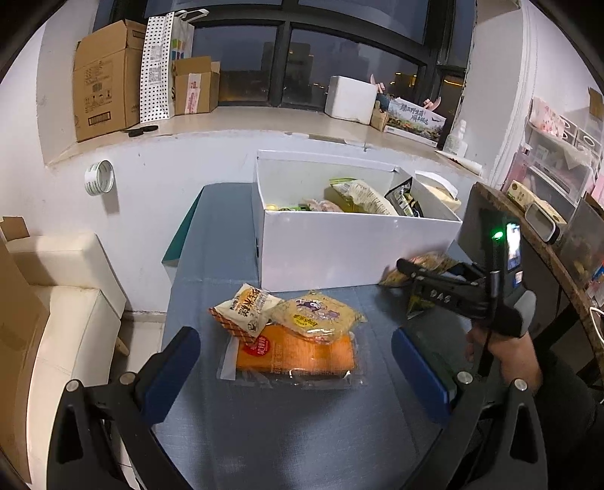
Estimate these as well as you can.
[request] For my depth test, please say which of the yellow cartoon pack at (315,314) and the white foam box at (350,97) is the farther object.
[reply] The white foam box.
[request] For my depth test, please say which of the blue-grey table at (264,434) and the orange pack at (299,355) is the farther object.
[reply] The orange pack.
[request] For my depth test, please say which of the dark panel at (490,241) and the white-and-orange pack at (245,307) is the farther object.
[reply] The white-and-orange pack.
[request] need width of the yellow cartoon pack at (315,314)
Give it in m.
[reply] Approximately 0.080 m.
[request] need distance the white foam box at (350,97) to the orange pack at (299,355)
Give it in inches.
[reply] Approximately 34.6 in.
